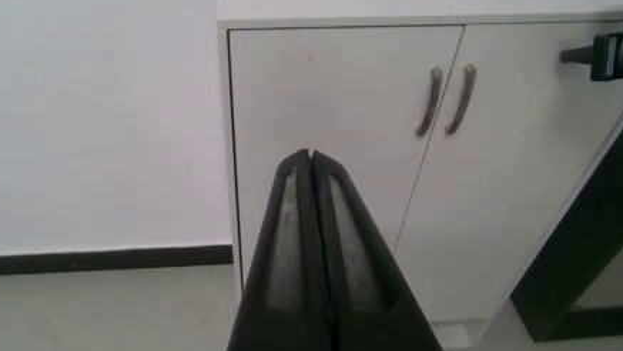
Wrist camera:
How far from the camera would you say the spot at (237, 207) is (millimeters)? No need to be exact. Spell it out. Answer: Seven hundred eleven millimetres.
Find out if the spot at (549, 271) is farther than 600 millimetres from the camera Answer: Yes.
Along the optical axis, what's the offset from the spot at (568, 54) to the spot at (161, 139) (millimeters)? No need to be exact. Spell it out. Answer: Three hundred ninety millimetres.
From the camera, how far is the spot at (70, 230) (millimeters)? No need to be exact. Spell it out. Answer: One thousand one hundred sixty-three millimetres.
